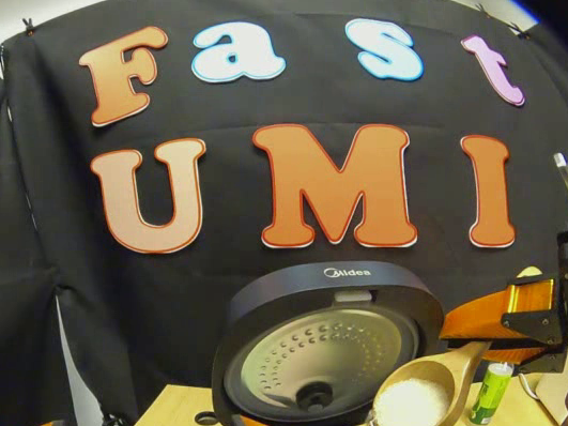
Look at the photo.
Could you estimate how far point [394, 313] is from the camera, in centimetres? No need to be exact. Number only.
29
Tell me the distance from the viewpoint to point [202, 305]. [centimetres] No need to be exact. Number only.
84
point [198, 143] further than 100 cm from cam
no
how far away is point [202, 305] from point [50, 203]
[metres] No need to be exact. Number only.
0.58
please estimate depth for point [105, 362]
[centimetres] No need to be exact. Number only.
90
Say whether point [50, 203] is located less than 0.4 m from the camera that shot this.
no
